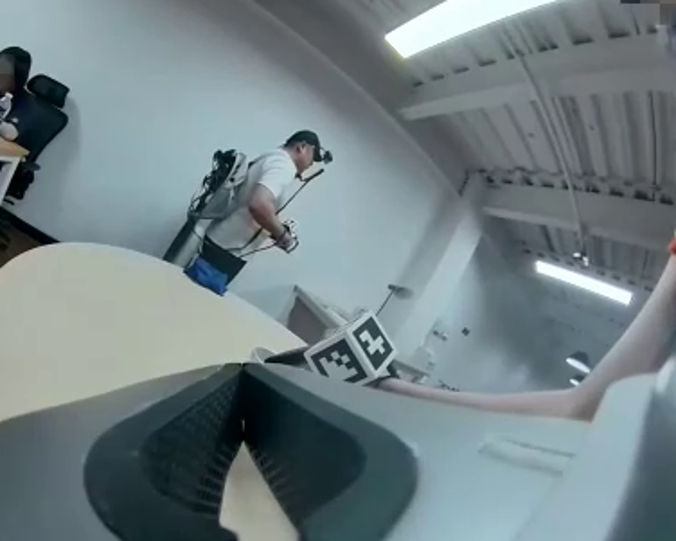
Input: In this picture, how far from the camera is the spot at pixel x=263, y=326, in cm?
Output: 86.5 cm
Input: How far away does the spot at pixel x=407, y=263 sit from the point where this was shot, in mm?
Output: 2816 mm
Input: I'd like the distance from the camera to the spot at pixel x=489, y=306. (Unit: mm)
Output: 3851 mm
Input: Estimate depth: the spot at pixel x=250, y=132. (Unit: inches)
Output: 67.1 in
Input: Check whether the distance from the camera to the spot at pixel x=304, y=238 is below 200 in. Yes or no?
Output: yes
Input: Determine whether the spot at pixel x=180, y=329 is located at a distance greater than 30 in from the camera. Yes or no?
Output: no
